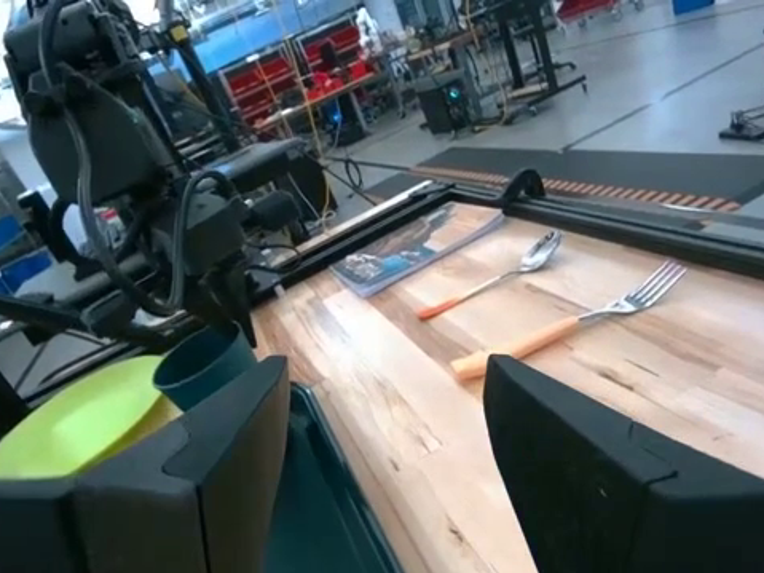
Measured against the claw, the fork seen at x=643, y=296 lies right.
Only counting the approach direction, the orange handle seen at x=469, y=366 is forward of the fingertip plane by twenty-nine centimetres.
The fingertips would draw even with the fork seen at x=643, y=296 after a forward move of thirty centimetres.
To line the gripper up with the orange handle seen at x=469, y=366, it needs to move ten centimetres to the right.
